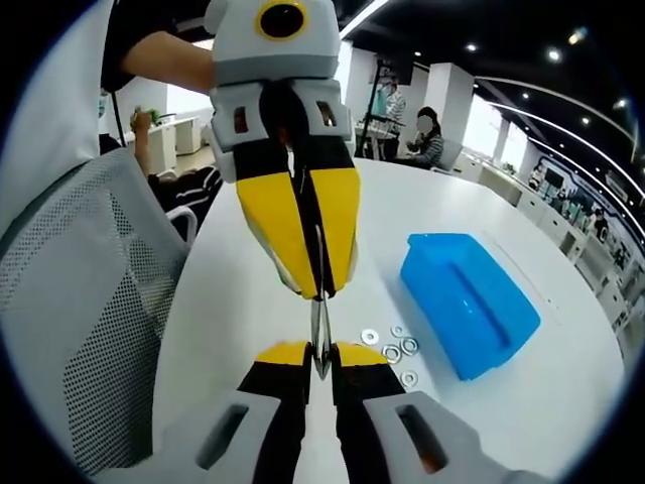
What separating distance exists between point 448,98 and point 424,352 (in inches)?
178.94

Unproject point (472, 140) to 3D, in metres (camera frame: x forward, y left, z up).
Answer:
(3.625, -3.451, 2.472)

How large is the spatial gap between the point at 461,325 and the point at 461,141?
4819 mm

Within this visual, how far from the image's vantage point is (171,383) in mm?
107

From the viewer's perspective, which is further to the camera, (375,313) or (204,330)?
(375,313)

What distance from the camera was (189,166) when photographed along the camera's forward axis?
2584 millimetres

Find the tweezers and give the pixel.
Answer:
(319,327)

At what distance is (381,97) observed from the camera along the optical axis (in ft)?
4.885

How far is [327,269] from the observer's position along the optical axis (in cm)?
7.3

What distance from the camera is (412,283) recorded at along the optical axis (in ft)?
0.727

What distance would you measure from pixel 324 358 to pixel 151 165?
140.35 inches

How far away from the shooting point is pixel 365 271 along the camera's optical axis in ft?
0.802

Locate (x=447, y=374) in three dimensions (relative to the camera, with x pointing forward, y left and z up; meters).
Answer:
(0.145, -0.113, -0.117)

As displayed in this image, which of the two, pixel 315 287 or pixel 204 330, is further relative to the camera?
pixel 204 330

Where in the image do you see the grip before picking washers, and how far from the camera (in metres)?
[393, 348], 0.167 metres

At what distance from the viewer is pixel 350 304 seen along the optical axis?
204 millimetres

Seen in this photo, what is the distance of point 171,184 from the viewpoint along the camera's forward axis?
658 millimetres

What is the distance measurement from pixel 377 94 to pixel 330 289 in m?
2.027

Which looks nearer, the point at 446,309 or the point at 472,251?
the point at 446,309
